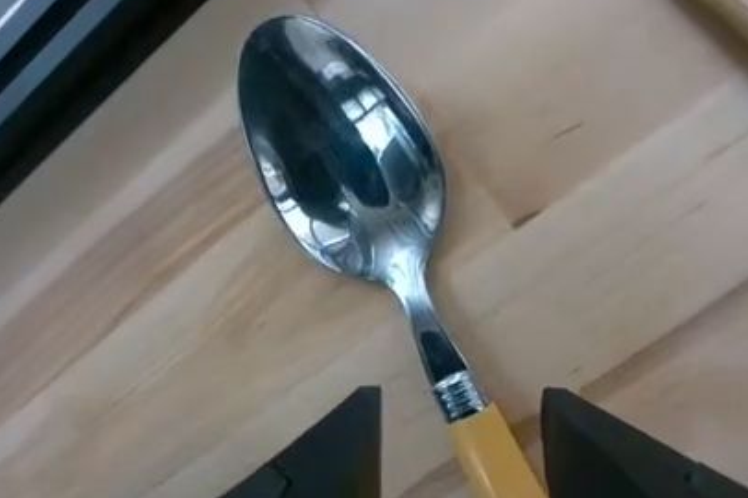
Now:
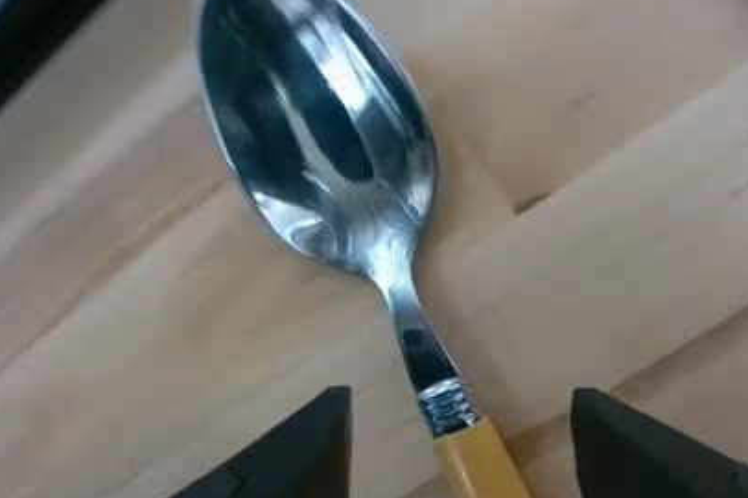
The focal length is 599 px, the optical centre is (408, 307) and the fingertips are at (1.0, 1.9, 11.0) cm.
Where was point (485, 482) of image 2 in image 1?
[493, 464]
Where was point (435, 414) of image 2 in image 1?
[449, 402]
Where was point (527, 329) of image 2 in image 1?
[526, 327]
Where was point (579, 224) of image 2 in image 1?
[567, 235]
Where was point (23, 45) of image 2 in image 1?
[80, 91]
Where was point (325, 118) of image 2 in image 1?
[348, 151]
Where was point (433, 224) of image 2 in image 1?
[443, 238]
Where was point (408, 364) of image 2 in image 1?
[423, 360]
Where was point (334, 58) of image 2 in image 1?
[359, 100]
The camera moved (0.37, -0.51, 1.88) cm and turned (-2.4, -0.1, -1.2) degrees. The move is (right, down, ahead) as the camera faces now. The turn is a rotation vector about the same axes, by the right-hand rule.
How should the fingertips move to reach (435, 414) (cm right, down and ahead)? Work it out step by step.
Same point in image 1: (449, 402)
Lens distortion: small
With the camera's turn undone = (449, 402) rotated by (2.4, 0.1, 1.2) degrees = (448, 377)
Disparity in y = 377 - 414 = -37 px
Pixels from centre = 377 - 307 = 70 px
Depth = (focal length * move down - pixels from centre * move ahead) / disparity = (599 * (-0.51) - 70 * 1.88) / (-37) = (-305.49 - 131.6) / (-37) = -437.09 / (-37) = 11.8 cm
Right of the camera = (x - centre x) * depth / focal length = (435 - 408) * 11.8 / 599 = 0.5 cm
Down from the camera = (y - centre y) * depth / focal length = (414 - 307) * 11.8 / 599 = 2.1 cm
From the fingertips = (right, down, depth) - fingertips = (0.5, 2.1, 11.8) - (1.0, 1.9, 11.0) = (-0.5, 0.2, 0.8) cm
Between the fingers? maybe
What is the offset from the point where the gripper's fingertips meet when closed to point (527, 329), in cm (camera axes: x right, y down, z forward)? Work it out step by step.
Same point in image 1: (526, 327)
Lens distortion: small
With the camera's turn undone = (526, 327) rotated by (2.4, 0.1, 1.2) degrees = (527, 304)
Disparity in y = 304 - 329 = -25 px
Pixels from centre = 304 - 307 = -3 px
Depth = (focal length * move down - pixels from centre * move ahead) / disparity = (599 * (-0.51) - (-3) * 1.88) / (-25) = (-305.49 - (-5.64)) / (-25) = -299.85 / (-25) = 12.0 cm
Right of the camera = (x - centre x) * depth / focal length = (527 - 408) * 12.0 / 599 = 2.4 cm
Down from the camera = (y - centre y) * depth / focal length = (329 - 307) * 12.0 / 599 = 0.4 cm
From the fingertips = (right, down, depth) - fingertips = (2.4, 0.4, 12.0) - (1.0, 1.9, 11.0) = (1.4, -1.5, 1.0) cm
Between the fingers? maybe
